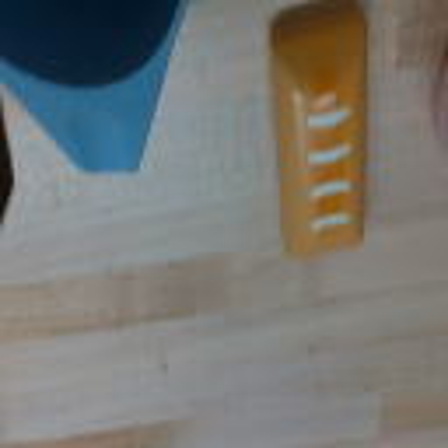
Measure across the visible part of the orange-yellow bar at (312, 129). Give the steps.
Physical size ≈ 4.2 cm
Edges: (277, 132), (364, 126)
Size in pixels = √((364 − 277)² + (132 − 126)²) = 87 px
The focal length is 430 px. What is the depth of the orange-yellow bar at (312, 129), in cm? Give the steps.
Distance = focal length × physical size / size in pixels = 430 × 4.2 / 87 = 20.8 cm
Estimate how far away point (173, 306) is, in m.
0.274
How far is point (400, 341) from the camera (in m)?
0.289
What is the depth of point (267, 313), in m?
0.278
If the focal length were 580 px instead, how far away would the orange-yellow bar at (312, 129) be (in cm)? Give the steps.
Distance = focal length × physical size / size in pixels = 580 × 4.2 / 87 = 28.0 cm
